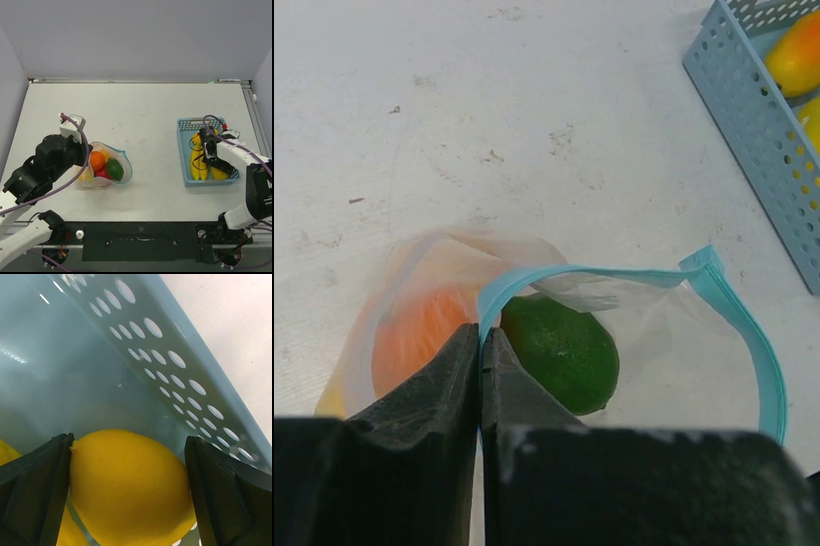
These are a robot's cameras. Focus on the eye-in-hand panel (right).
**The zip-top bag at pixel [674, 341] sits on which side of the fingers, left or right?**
right

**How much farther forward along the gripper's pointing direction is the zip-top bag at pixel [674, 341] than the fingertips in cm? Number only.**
14.5

